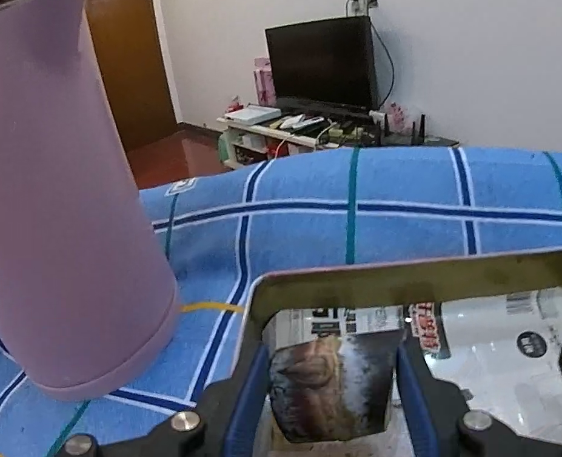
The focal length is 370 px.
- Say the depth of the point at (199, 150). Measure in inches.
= 133.6
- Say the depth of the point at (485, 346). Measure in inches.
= 6.7
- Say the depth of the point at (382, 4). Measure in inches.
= 55.7
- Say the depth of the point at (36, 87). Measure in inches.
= 5.4
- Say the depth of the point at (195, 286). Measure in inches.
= 10.7
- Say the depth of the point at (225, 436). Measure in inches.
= 2.9
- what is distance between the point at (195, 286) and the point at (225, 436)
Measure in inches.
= 8.1
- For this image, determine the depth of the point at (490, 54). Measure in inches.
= 43.8
